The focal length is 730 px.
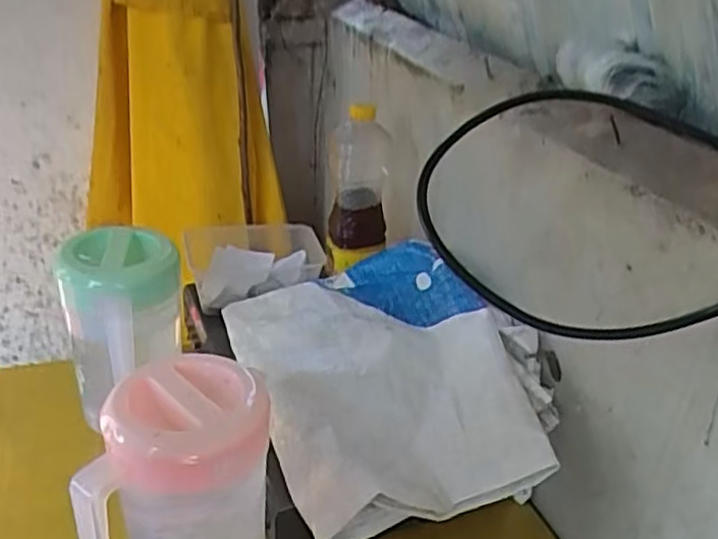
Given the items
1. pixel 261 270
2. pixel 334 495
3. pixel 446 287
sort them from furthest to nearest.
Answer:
pixel 261 270 → pixel 446 287 → pixel 334 495

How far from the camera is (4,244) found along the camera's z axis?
4.008ft

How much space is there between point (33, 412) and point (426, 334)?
452mm

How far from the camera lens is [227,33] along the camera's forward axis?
0.92m

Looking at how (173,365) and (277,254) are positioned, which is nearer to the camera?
(173,365)

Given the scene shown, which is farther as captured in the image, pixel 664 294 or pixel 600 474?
pixel 600 474

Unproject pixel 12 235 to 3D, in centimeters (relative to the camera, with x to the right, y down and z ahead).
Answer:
(-57.7, -5.6, 121.8)

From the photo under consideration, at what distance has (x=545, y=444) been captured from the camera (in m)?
0.64

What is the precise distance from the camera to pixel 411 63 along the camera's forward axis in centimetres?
85.3

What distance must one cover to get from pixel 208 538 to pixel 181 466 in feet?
0.48

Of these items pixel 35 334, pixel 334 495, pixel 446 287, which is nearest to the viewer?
pixel 334 495

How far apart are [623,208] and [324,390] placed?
0.33m

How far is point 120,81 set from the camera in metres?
1.14

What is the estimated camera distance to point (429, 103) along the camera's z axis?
81.3 cm

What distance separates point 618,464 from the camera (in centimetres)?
65.7

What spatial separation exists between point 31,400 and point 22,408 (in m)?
0.01

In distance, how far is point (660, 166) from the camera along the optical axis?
557mm

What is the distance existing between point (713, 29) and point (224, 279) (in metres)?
0.61

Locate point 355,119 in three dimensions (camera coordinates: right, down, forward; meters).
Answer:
(-0.003, -0.167, 0.822)

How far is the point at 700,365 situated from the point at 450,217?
0.33 m

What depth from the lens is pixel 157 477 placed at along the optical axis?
0.53 m

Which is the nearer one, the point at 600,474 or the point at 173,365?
the point at 173,365

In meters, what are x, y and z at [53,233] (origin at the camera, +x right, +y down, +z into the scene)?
(-0.516, -0.060, 1.235)
